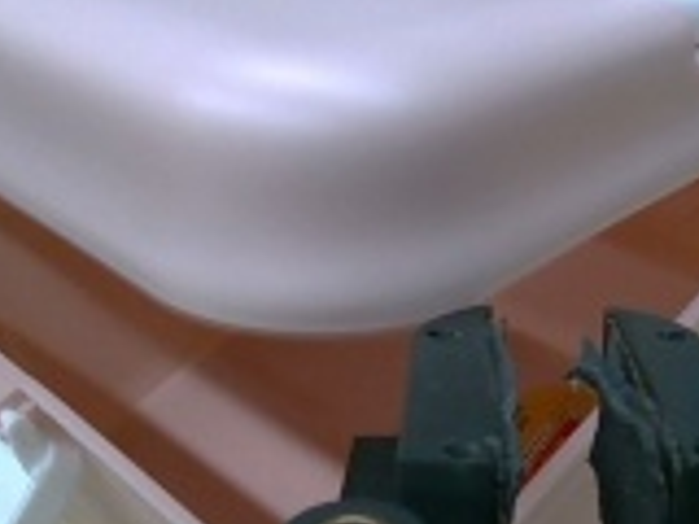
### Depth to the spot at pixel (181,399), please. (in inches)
14 in

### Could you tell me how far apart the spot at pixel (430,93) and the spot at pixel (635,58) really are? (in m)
0.03 m

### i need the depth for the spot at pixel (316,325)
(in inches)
4 in

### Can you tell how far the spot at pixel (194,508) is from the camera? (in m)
0.31 m

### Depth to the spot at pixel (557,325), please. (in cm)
32 cm

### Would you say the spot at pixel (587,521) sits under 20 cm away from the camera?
Yes

